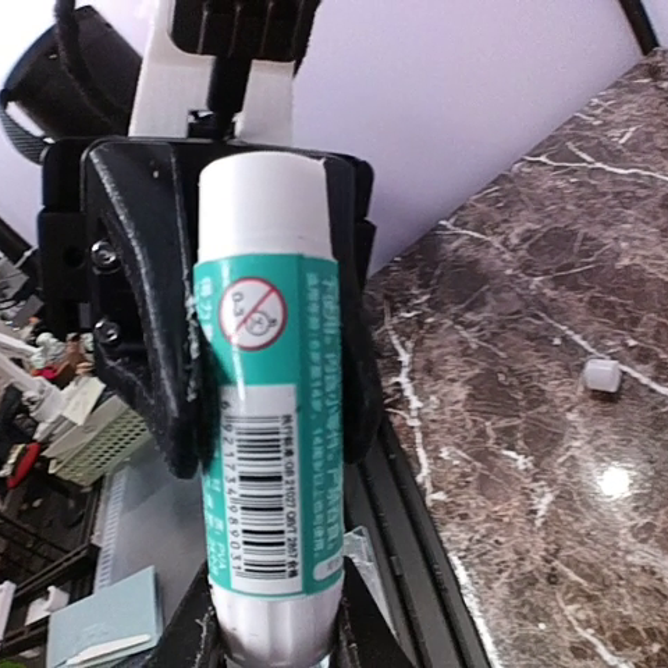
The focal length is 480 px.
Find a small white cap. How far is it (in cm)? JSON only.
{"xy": [262, 201], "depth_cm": 6.7}
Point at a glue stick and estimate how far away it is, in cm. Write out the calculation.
Pixel: (267, 302)
Edge pixels: (218, 412), (339, 407)
Size in the image = sqrt((339 - 218)^2 + (412 - 407)^2) = 121 px
True size ≈ 1.8 cm
Depth = focal length * true size / size in the image = 480 * 1.8 / 121 = 7.1 cm
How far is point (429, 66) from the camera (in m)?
0.559
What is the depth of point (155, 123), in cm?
13.2
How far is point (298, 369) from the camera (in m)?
0.067
